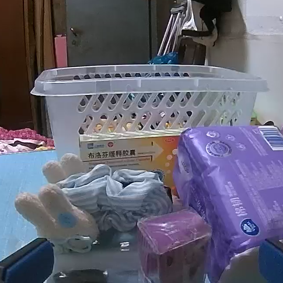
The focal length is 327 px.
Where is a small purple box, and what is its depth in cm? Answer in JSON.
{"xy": [172, 257], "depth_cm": 18.8}
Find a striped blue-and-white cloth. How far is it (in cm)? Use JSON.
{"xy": [118, 196], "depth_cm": 24.0}
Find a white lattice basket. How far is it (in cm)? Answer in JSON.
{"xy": [151, 102], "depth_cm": 34.9}
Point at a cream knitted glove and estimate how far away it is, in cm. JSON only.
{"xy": [55, 207], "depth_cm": 22.6}
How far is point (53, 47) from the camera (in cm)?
252.6
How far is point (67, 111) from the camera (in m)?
0.33
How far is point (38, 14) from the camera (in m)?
2.36
